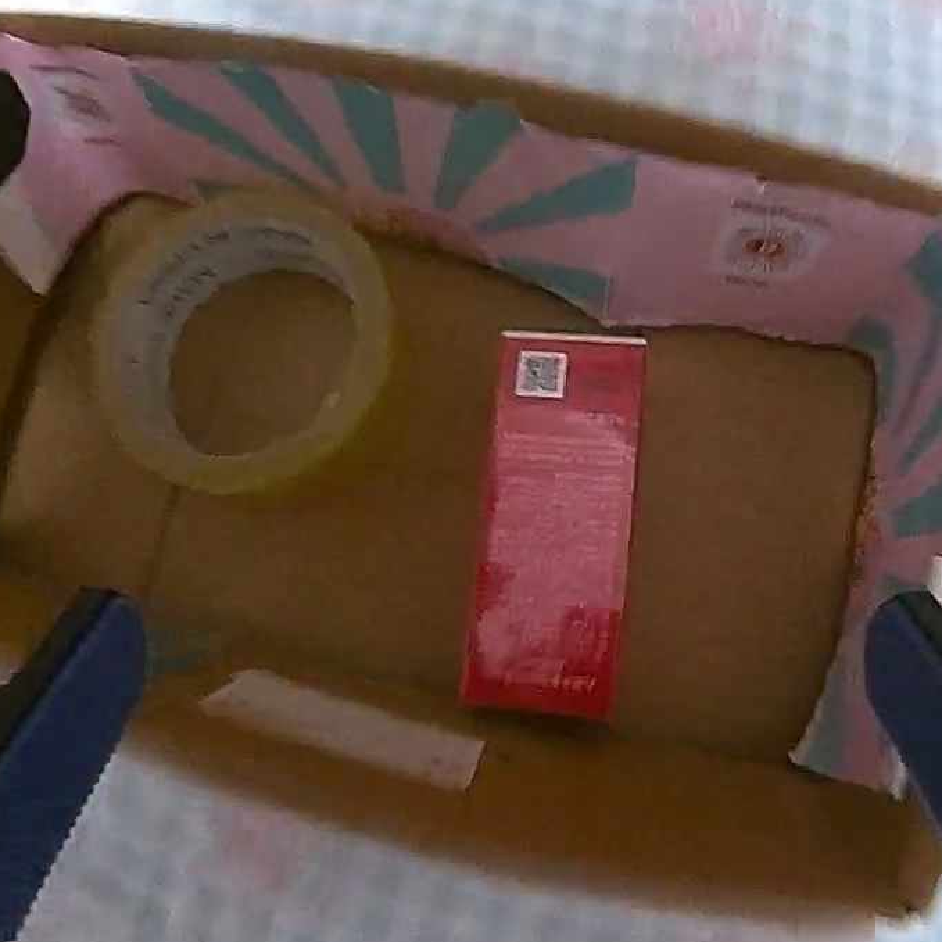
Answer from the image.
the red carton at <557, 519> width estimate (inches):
1.6
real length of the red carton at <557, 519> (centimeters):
11.0
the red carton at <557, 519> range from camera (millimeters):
233
